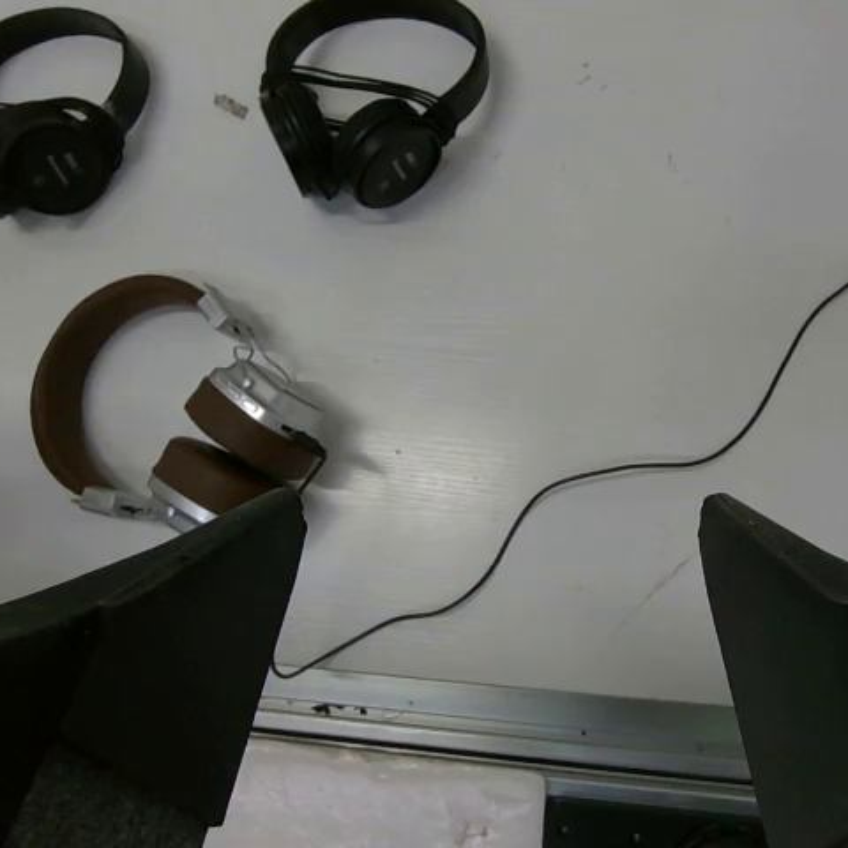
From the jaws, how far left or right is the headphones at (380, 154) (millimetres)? Close to 83 millimetres left.
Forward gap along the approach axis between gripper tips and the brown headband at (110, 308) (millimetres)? 271 millimetres more.
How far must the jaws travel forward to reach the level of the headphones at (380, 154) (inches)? Close to 12.1 inches.
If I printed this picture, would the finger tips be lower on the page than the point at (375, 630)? No.
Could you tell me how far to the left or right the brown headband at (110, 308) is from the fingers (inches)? My estimate is 10.8 inches left.
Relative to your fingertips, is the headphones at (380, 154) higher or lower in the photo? The headphones at (380, 154) is higher in the photo.
